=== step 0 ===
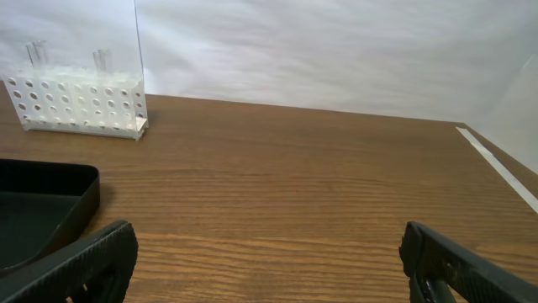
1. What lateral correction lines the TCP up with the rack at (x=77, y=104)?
Best guess: 12 inches to the left.
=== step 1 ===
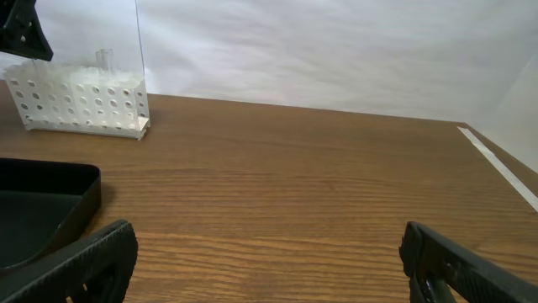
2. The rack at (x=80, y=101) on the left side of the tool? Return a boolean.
true
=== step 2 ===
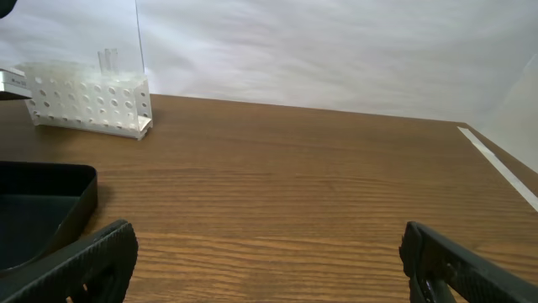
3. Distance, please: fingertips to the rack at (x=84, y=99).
That's about 17 inches.
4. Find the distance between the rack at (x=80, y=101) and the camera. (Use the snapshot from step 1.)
It's roughly 16 inches from the lens.
